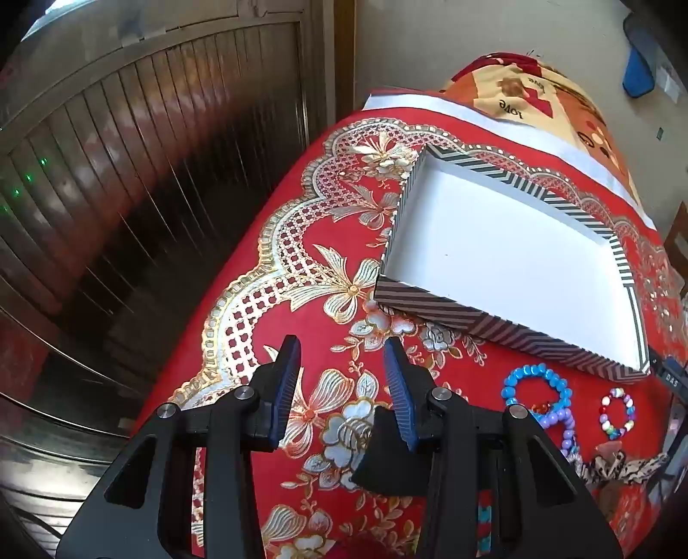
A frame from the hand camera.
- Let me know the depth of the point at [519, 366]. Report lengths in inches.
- 6.6 in, roughly.
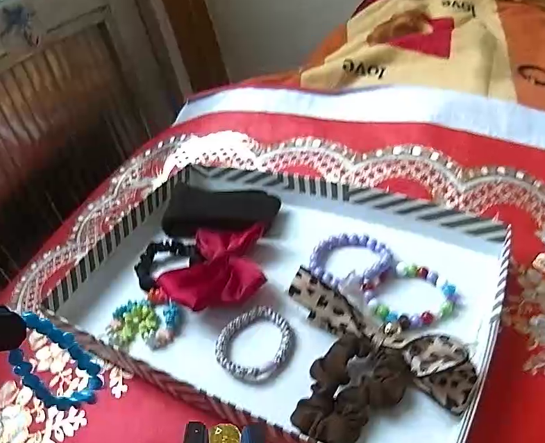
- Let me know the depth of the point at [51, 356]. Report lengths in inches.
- 12.4 in, roughly.
